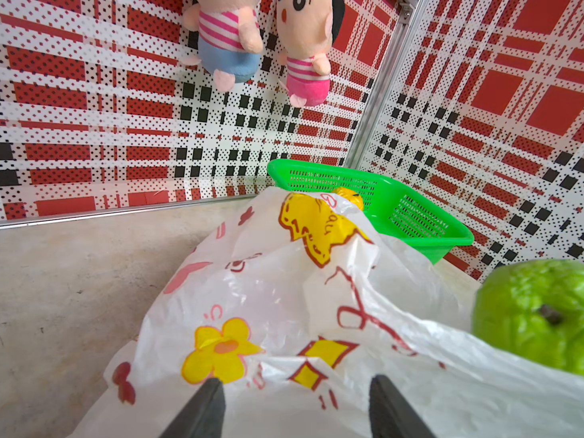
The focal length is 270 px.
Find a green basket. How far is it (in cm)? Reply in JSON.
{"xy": [404, 215], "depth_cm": 65.0}
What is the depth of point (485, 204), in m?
0.629
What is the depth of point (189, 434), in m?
0.068
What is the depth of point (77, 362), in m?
0.232
